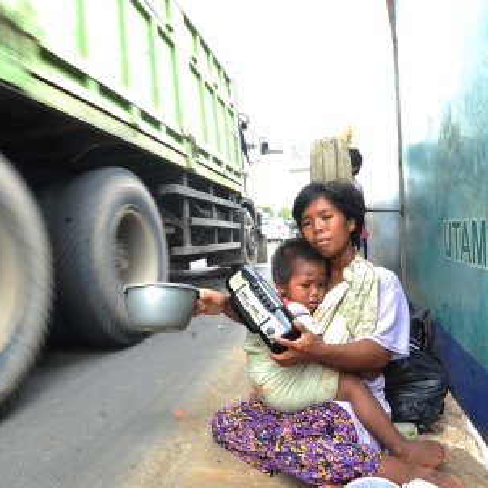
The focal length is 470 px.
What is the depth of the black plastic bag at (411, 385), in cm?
191.7
